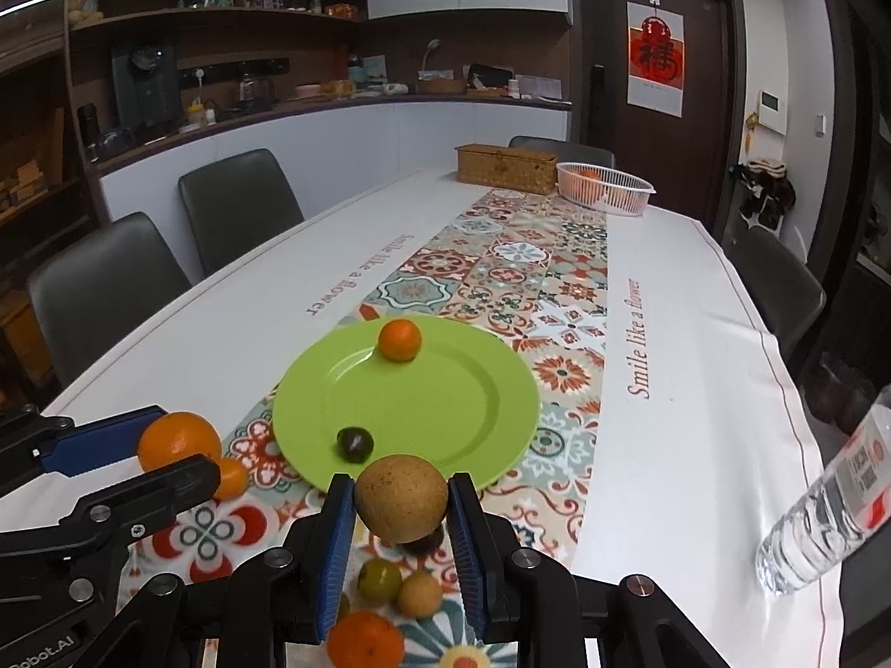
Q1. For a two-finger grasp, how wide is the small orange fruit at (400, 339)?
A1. 40 mm.

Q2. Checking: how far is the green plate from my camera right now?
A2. 327 mm.

